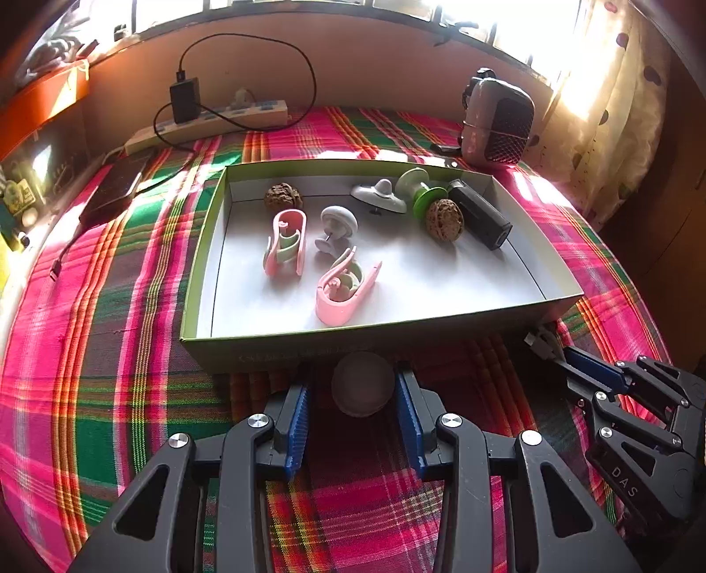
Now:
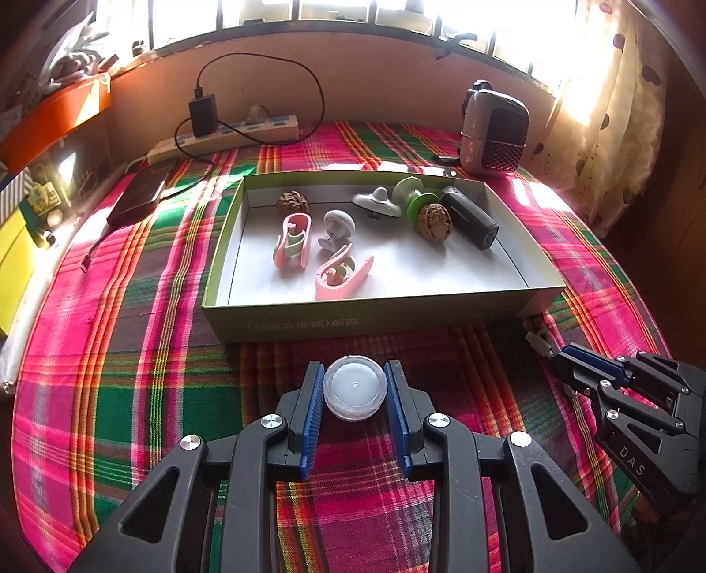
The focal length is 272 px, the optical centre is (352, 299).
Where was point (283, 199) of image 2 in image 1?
[272, 192]
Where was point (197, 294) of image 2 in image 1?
[176, 307]
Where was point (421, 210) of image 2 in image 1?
[430, 206]
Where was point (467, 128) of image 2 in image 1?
[470, 117]
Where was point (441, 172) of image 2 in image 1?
[442, 163]
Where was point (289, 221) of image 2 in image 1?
[280, 219]
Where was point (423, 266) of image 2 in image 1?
[434, 270]
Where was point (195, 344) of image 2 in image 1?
[176, 370]
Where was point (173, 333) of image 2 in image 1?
[151, 355]
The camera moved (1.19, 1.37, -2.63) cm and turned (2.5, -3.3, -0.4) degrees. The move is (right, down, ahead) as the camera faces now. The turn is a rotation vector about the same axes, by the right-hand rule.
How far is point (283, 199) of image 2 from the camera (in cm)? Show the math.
Same point in image 1: (272, 192)
Lens distortion: too large to triangulate
Depth by eye ≈ 20.6 cm
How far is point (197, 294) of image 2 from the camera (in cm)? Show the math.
Same point in image 1: (176, 307)
Lens distortion: too large to triangulate
Depth by eye ≈ 17.1 cm
